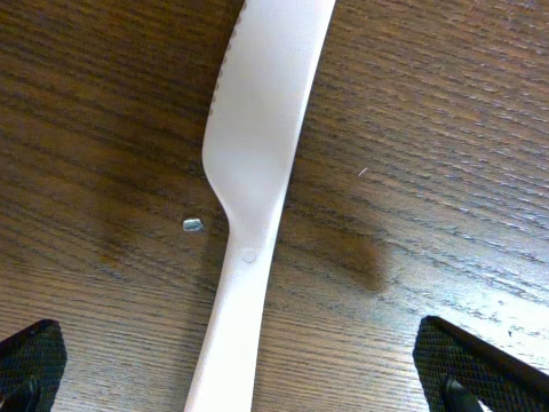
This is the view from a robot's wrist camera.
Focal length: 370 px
the spot at (239, 350)/the spot at (263, 71) closer to camera - The spot at (263, 71).
the white plastic knife located at (259, 126) depth value - 89 mm.
depth to the spot at (335, 153) - 95 mm.
